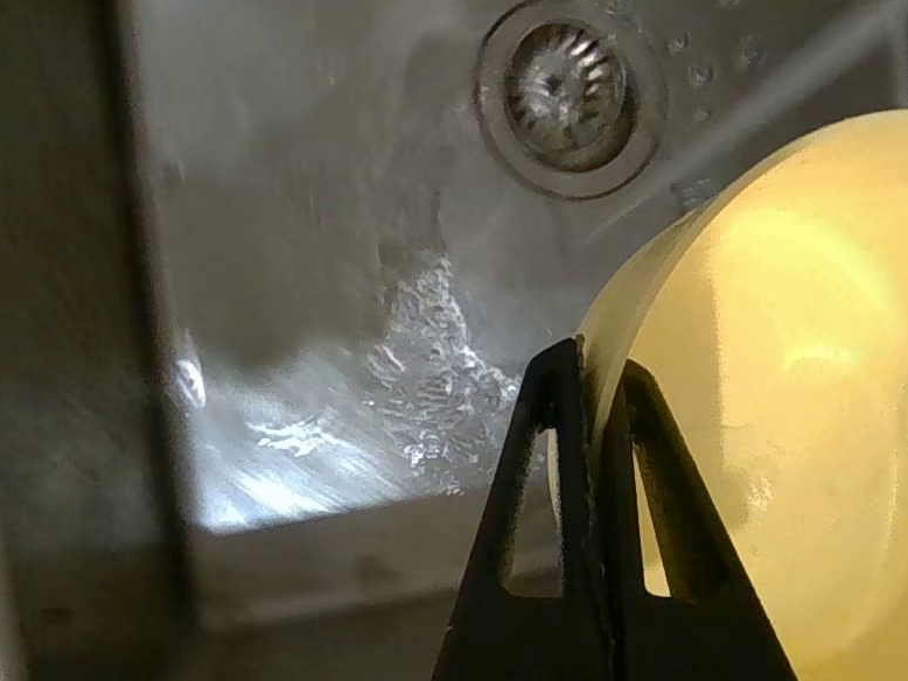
Side to side, the width of the drain near (570, 93) is about 11.9 centimeters.
Of the drain near (570, 93) and the yellow bowl near (875, 318), the one sitting further away is the drain.
